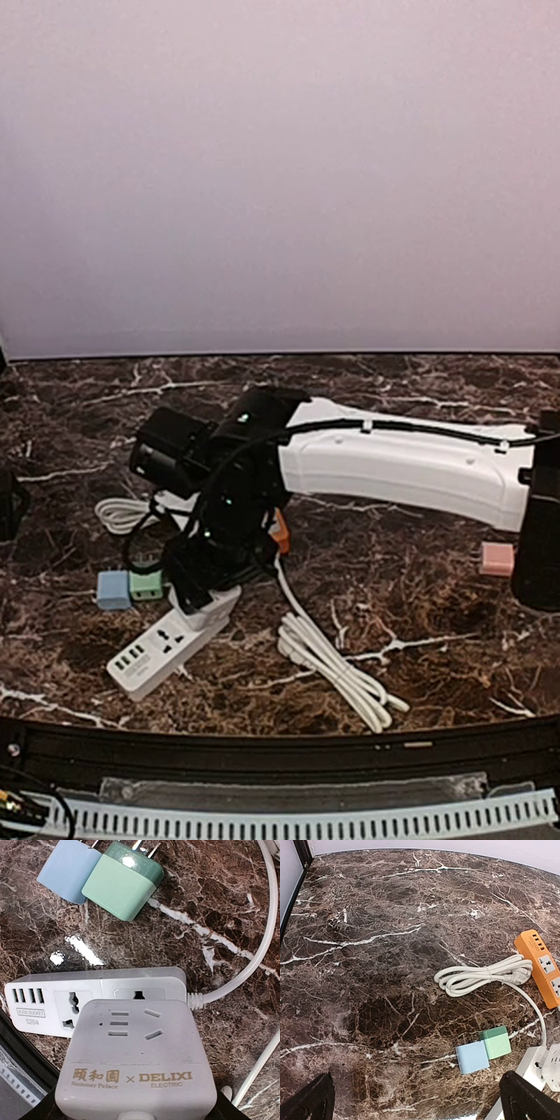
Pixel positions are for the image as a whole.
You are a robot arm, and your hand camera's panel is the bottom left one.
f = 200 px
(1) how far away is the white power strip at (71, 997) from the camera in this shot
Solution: Approx. 14.3 cm
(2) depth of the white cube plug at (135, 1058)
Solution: Approx. 6.6 cm
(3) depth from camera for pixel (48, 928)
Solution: Approx. 16.4 cm
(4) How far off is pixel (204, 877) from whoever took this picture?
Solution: Approx. 12.9 cm
